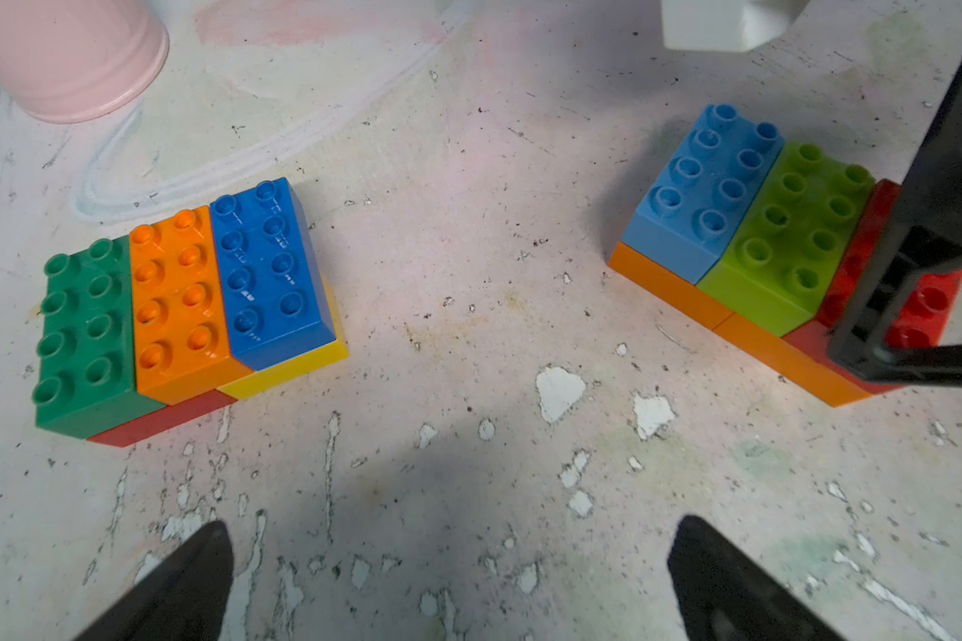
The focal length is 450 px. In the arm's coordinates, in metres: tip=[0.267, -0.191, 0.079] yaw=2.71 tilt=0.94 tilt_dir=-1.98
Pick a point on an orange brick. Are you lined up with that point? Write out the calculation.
Orange brick: pixel (189, 365)
Spot straight below the gripper: (459, 520)
Gap right in the image ≈ -0.090 m
Gap up in the image ≈ 0.044 m
Image right, in the arm's axes = (cos(yaw), sin(yaw)) = (cos(2.71), sin(2.71)) = (-0.908, 0.418)
Image up, in the arm's axes = (-sin(yaw), cos(yaw)) = (-0.418, -0.908)
Move = gap right × image right + gap up × image up = -0.090 × (-0.908, 0.418) + 0.044 × (-0.418, -0.908) = (0.063, -0.078) m
Goal = tip + move = (0.267, -0.191) + (0.063, -0.078) = (0.330, -0.269) m
Distance to move = √(0.063² + (-0.078)²) = 0.100 m
Lined up (within 0.02 m)? 0.100 ≥ 0.02, so no
